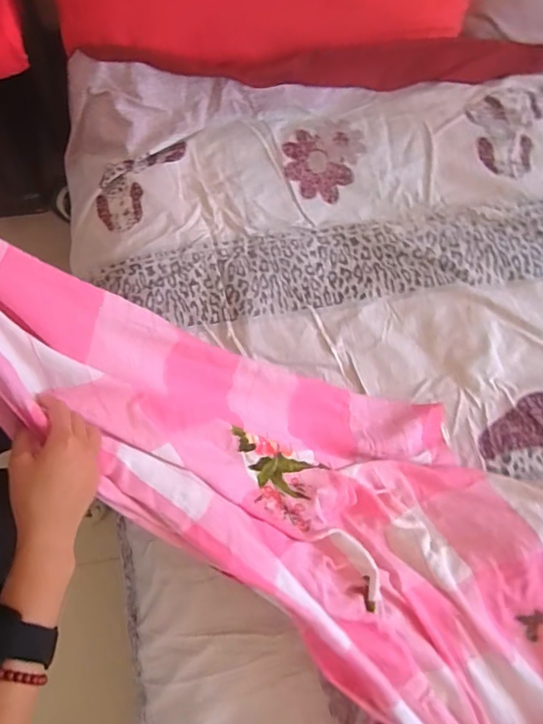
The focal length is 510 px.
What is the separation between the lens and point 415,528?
0.83 meters

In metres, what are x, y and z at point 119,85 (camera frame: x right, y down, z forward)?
(-0.266, -0.480, 0.790)

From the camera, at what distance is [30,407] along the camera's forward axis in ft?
1.28

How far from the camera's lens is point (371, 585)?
2.358ft

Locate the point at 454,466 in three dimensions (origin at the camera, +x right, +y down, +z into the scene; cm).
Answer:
(25.5, 14.6, 88.0)

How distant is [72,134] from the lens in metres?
0.88

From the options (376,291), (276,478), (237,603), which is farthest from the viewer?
(376,291)

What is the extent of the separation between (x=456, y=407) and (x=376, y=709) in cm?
43.7

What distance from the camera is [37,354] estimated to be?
435 millimetres

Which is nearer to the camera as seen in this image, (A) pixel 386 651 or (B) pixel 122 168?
(A) pixel 386 651

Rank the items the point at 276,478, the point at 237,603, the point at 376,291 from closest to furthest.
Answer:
1. the point at 276,478
2. the point at 237,603
3. the point at 376,291

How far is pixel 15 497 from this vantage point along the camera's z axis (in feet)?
1.24

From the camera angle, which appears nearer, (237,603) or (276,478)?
(276,478)

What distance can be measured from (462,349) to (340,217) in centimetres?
29.8

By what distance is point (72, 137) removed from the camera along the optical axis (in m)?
0.89

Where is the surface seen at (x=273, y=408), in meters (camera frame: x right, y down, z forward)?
(-0.012, 0.056, 0.737)

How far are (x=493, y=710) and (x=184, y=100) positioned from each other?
3.393ft

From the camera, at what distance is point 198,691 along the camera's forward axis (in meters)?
0.76

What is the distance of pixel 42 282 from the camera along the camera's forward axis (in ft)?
1.32

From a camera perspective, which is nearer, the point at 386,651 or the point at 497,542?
the point at 386,651

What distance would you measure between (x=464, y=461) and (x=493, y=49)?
75.4 centimetres

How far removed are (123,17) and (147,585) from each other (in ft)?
3.03

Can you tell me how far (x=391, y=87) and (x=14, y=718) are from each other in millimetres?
1071
